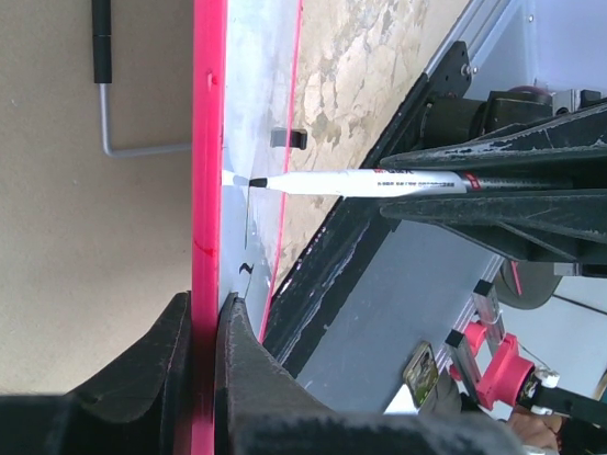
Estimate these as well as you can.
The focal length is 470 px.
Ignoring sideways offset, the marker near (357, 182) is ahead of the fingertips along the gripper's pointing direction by 4.0 centimetres.
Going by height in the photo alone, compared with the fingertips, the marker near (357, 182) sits higher.
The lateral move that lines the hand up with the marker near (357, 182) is 5.1 centimetres right.
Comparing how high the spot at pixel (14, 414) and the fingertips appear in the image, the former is lower.
